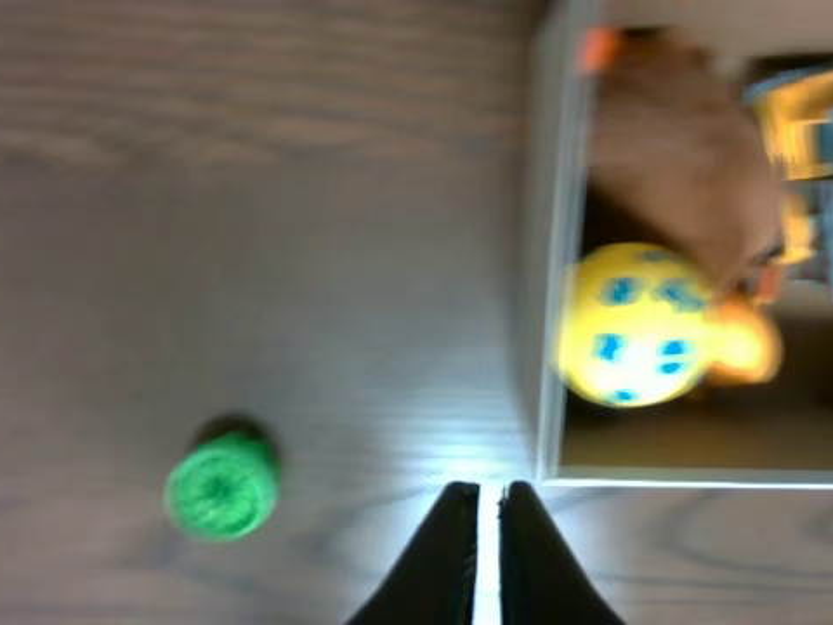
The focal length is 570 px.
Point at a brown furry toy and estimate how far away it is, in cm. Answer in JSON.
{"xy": [681, 171], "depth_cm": 21.9}
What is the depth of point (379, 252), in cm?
29.6
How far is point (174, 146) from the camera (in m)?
0.279
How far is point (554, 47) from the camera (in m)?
0.259
